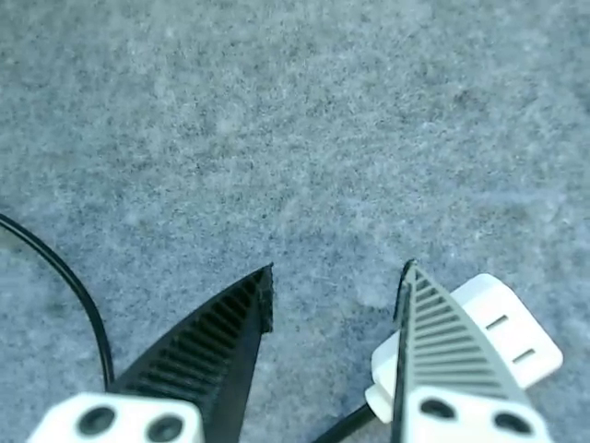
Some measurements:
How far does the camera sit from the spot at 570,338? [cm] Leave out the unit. 13.5
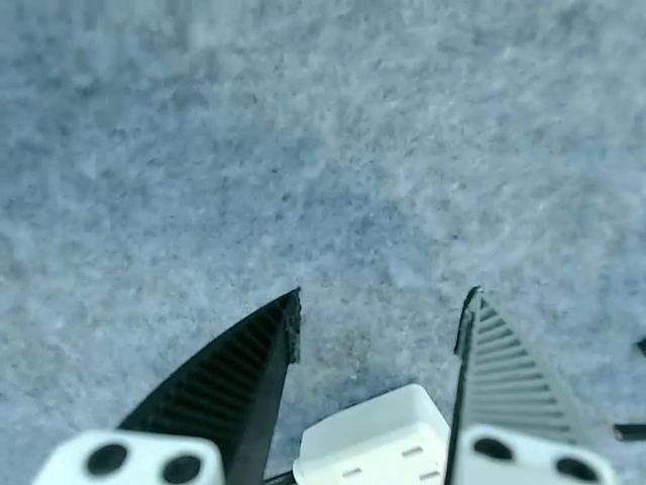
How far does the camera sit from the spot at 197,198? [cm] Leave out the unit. 12.6
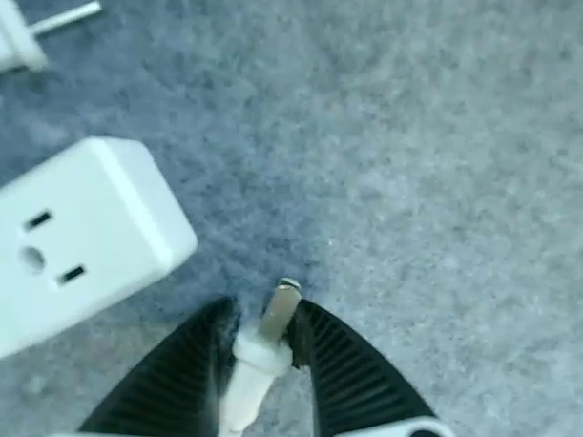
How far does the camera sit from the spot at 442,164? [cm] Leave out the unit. 11.5
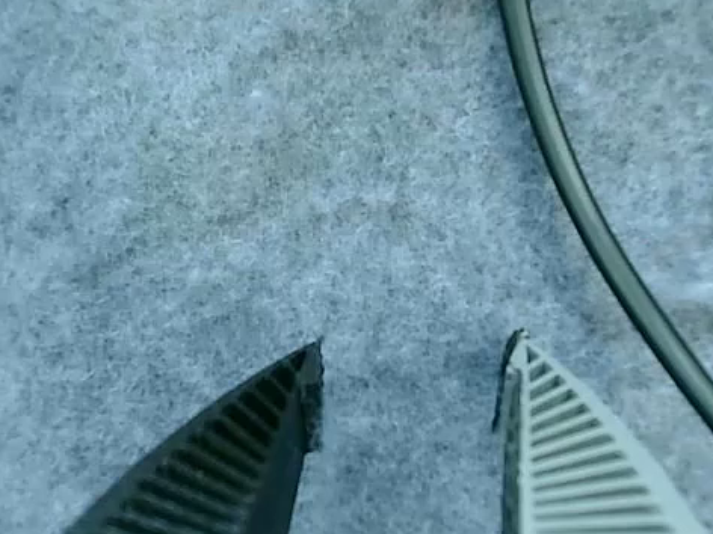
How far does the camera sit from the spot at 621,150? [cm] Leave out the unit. 11.9
